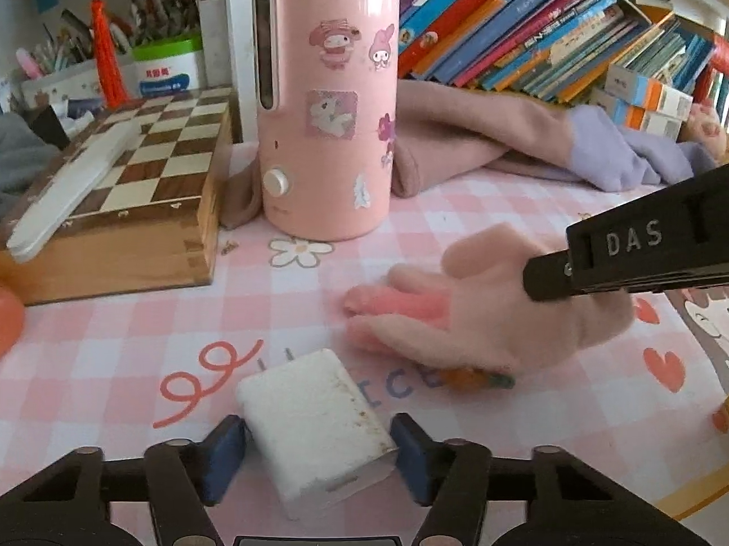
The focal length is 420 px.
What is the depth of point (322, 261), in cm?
24.2
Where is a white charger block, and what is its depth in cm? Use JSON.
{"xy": [318, 429], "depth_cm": 13.8}
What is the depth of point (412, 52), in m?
0.385
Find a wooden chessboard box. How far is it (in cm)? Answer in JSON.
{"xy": [138, 176], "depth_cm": 23.2}
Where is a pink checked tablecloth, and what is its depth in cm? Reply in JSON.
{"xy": [93, 361], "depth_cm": 19.0}
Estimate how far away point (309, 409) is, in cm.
14.3
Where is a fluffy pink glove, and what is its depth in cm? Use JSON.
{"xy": [459, 316], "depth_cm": 16.8}
